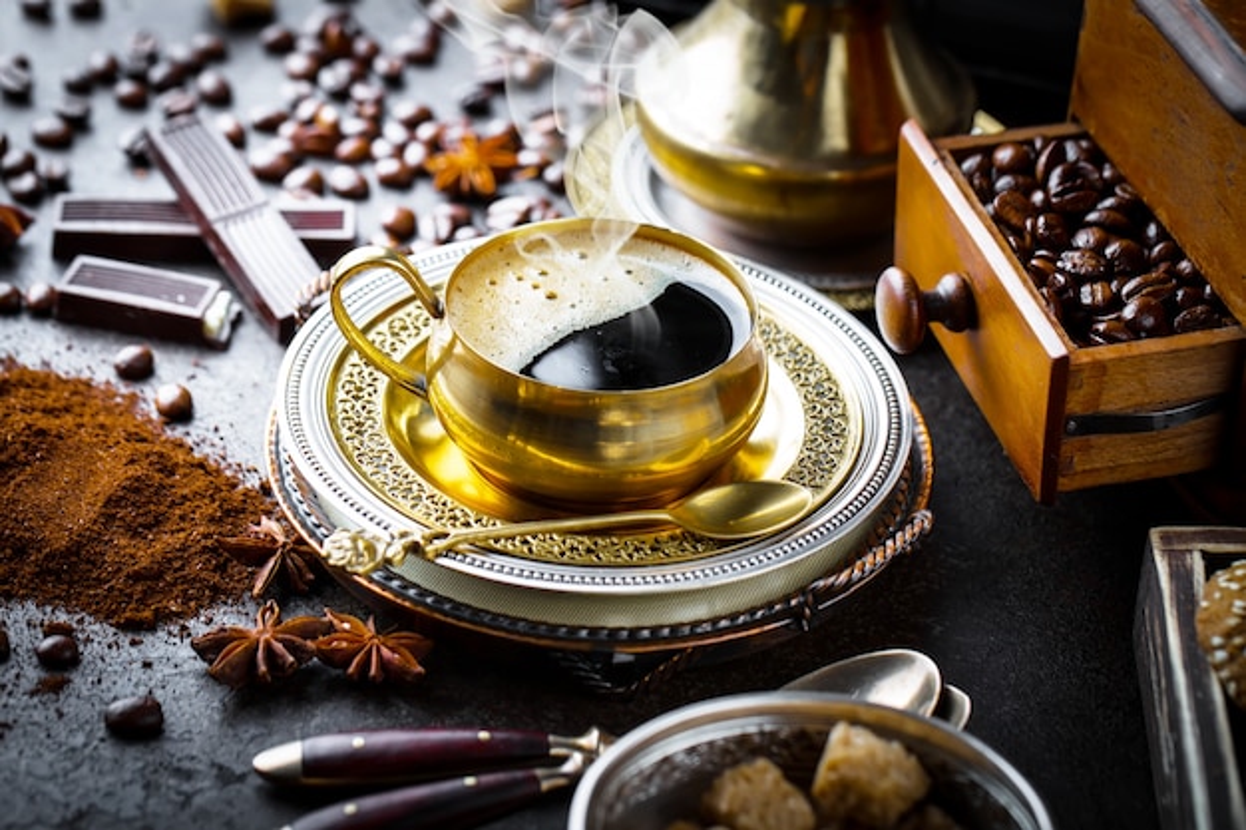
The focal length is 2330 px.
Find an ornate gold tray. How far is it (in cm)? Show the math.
Position in the image: (588, 572)
Endpoints: (277, 470), (922, 476)
Apparent span = √((922 − 277)² + (476 − 470)²) = 645 px
Actual span ≈ 16.6 cm
Distance = focal length × actual span / apparent span = 2330 × 16.6 / 645 = 60.0 cm
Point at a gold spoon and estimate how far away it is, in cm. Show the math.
Position in the image: (687, 516)
Endpoints: (321, 552), (811, 500)
Apparent span = √((811 − 321)² + (552 − 500)²) = 493 px
Actual span ≈ 12.4 cm
Distance = focal length × actual span / apparent span = 2330 × 12.4 / 493 = 58.6 cm
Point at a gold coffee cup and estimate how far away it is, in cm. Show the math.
Position in the image: (582, 359)
Endpoints: (335, 315), (765, 391)
Apparent span = √((765 − 335)² + (391 − 315)²) = 437 px
Actual span ≈ 11.1 cm
Distance = focal length × actual span / apparent span = 2330 × 11.1 / 437 = 59.2 cm
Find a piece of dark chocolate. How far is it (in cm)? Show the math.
Position in the image: (180, 229)
Endpoints: (52, 225), (355, 229)
Apparent span = √((355 − 52)² + (229 − 225)²) = 303 px
Actual span ≈ 9.6 cm
Distance = focal length × actual span / apparent span = 2330 × 9.6 / 303 = 73.8 cm
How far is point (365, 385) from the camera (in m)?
0.629
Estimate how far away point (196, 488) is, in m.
0.630
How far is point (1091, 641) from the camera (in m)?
0.604
